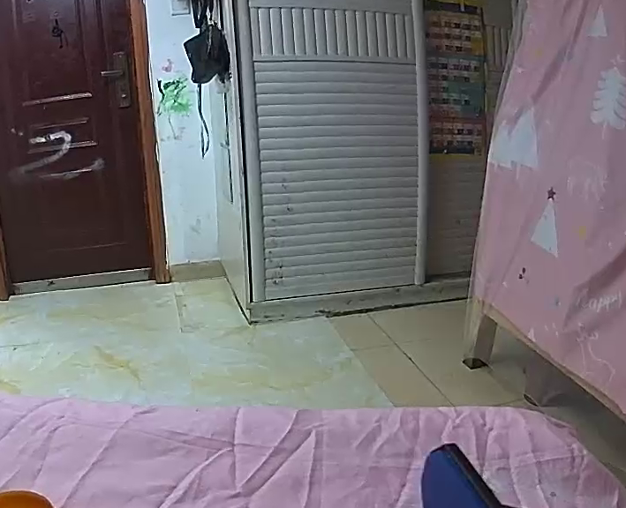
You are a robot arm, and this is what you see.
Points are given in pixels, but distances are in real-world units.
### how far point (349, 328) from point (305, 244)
About 0.37 m.

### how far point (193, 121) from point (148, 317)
About 0.94 m.

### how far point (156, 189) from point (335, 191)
About 0.89 m.

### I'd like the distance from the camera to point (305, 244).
About 2.15 m.

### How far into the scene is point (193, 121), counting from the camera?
About 2.45 m.

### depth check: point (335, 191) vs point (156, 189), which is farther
Point (156, 189).

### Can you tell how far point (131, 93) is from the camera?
About 2.36 m.

